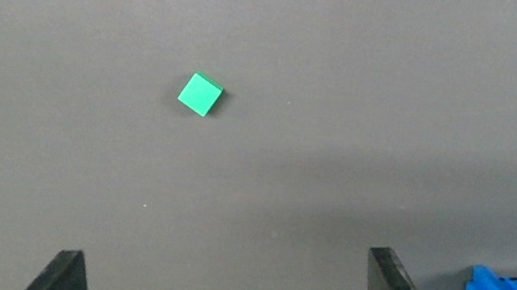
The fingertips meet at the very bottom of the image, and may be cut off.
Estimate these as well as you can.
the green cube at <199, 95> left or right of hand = left
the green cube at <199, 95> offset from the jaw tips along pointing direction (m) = 0.391
